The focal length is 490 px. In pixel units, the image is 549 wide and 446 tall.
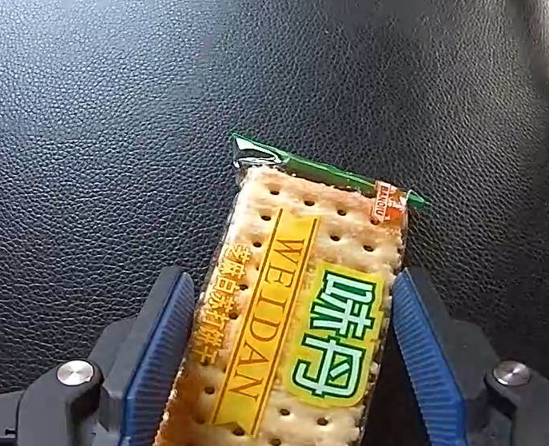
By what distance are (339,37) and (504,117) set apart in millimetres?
74

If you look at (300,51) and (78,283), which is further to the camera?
(300,51)

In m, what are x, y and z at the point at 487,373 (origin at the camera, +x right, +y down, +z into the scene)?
(0.038, 0.028, 0.080)

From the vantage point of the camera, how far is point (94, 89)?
0.547 ft

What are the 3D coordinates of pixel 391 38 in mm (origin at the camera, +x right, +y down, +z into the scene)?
(48, -74, 185)

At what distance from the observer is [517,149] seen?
0.172 m

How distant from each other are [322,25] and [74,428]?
6.64 inches

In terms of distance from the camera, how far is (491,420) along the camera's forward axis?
7.4 cm

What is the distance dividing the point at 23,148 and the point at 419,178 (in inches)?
5.50

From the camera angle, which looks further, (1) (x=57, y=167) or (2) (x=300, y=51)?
(2) (x=300, y=51)

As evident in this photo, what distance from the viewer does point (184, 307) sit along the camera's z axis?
0.367 feet

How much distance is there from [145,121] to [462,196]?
0.114 metres

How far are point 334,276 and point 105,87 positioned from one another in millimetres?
109

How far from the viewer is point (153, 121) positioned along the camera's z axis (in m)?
0.164

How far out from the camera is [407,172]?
0.165 m

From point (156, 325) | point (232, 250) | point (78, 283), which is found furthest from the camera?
point (78, 283)

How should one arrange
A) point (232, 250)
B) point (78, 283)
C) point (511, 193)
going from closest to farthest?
1. point (232, 250)
2. point (78, 283)
3. point (511, 193)

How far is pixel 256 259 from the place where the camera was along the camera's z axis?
0.402 feet

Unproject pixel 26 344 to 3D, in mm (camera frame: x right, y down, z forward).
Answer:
(-76, 40, 135)

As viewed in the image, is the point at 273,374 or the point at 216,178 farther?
the point at 216,178

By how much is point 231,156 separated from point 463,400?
0.365 ft

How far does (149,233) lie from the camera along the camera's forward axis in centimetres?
15.1

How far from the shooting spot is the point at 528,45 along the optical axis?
19.2 cm
